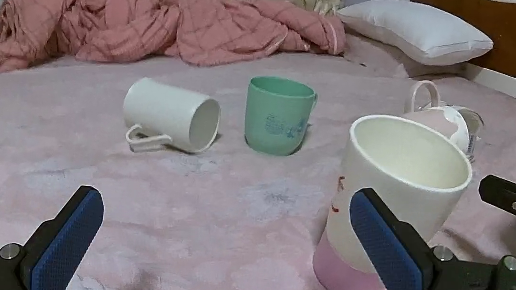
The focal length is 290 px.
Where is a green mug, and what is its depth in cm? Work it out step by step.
Pixel: (279, 105)
Edge pixels: (246, 109), (307, 123)
Size in the image = sqrt((307 - 246)**2 + (123 - 109)**2) = 63 px
Real size ~ 8.1 cm
Depth = focal length * real size / size in the image = 290 * 8.1 / 63 = 37.3 cm
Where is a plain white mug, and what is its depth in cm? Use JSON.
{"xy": [179, 118], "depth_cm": 34.1}
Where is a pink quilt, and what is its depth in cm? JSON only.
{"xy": [134, 23], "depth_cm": 97.3}
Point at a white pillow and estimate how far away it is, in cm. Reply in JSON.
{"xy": [436, 38], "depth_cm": 72.7}
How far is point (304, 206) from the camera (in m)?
0.25
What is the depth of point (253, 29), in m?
1.09
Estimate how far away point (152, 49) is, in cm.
98.8
